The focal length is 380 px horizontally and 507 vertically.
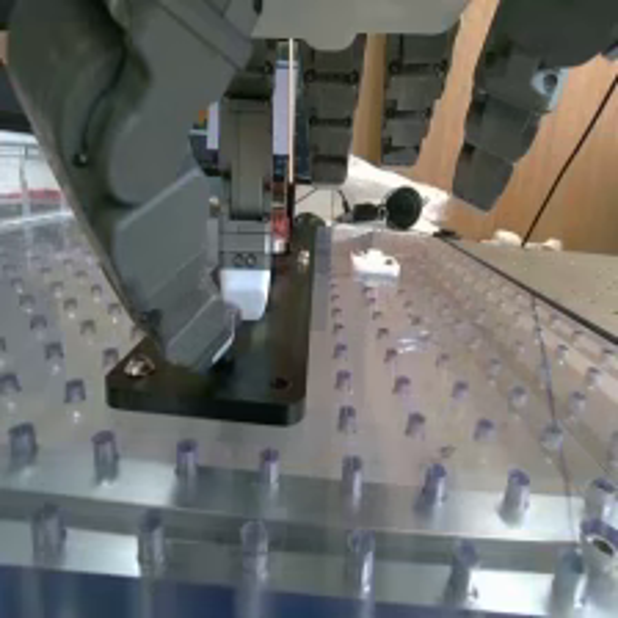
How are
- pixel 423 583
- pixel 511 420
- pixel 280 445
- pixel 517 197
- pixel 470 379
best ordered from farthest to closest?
1. pixel 517 197
2. pixel 470 379
3. pixel 511 420
4. pixel 280 445
5. pixel 423 583

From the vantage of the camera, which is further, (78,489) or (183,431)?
(183,431)

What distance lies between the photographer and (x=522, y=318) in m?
0.249

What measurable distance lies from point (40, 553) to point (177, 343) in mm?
45

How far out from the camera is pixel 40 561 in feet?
0.267

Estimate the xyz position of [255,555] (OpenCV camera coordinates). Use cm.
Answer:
(-1.3, 4.2, 8.5)

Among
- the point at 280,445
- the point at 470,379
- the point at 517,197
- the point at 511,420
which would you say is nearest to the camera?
the point at 280,445

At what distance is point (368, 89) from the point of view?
2811mm

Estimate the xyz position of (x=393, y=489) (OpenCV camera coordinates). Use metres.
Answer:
(0.023, 0.039, 0.107)

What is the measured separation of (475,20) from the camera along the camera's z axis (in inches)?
100.33

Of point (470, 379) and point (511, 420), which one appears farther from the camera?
point (470, 379)

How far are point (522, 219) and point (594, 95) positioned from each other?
2.583 ft

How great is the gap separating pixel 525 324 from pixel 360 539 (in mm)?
197

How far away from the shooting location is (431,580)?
8.6cm

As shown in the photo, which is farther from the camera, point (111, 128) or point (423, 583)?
point (423, 583)

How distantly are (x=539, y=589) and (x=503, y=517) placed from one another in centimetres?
1.7

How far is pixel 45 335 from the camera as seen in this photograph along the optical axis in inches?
6.78

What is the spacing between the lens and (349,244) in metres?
0.438

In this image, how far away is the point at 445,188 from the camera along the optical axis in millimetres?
2720

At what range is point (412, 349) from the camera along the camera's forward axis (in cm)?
19.2

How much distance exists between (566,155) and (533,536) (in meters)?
3.372

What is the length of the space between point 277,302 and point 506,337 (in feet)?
0.432

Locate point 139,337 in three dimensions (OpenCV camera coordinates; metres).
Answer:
(-0.081, 0.011, 0.177)
